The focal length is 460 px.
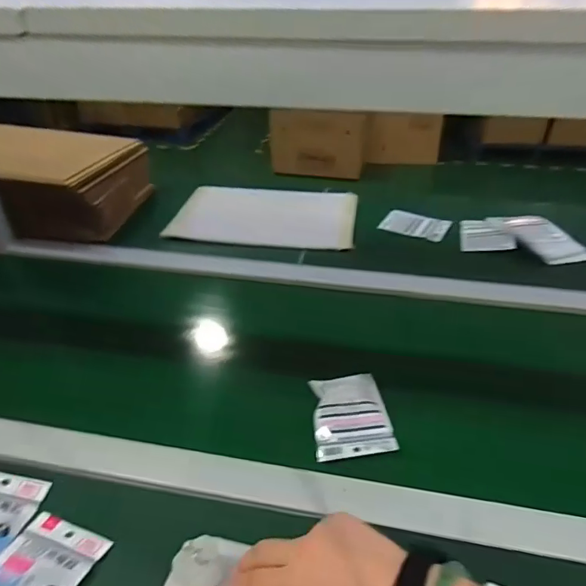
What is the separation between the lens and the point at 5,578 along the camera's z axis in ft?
1.39

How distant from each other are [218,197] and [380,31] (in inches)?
26.20

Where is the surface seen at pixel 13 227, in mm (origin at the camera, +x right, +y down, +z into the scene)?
(-564, -129, 937)

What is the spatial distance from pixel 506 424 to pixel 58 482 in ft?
3.42

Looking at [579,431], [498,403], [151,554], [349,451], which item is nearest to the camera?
[151,554]

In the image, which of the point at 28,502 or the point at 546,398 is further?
the point at 546,398

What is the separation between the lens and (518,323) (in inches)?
45.15

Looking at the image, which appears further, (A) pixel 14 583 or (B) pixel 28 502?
(B) pixel 28 502

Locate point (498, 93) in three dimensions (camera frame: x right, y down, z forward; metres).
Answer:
(0.570, -0.548, 1.308)

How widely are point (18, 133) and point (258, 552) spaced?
3.272ft

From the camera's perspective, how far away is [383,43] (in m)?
1.32

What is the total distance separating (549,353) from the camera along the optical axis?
1.11m

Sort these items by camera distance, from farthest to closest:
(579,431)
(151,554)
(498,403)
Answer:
(498,403) → (579,431) → (151,554)

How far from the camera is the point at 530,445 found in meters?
1.12

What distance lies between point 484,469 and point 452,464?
3.20 inches

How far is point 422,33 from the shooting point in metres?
1.27

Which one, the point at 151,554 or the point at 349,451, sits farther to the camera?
the point at 349,451

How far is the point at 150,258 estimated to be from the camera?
104.7 centimetres

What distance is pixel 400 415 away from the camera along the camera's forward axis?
1.27m

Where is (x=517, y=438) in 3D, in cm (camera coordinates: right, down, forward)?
(56.6, 37.1, 113.9)

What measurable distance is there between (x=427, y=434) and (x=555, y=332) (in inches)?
16.59

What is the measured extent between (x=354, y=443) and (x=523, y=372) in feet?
2.51

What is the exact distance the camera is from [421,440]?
1.26 metres
